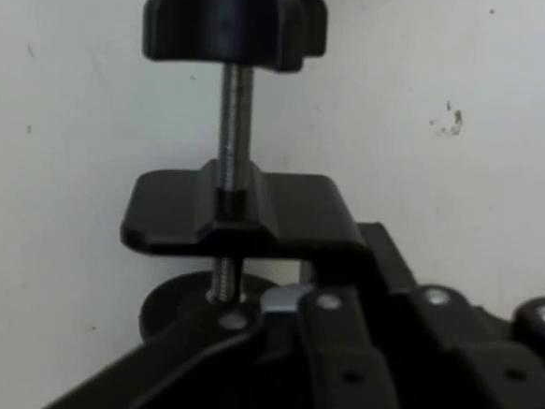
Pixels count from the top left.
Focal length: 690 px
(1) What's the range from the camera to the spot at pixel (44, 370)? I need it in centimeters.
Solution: 19.5
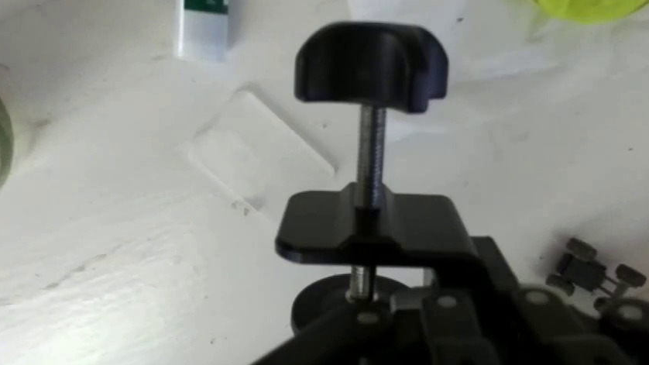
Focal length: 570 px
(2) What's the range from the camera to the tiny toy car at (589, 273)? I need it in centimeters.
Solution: 24.2
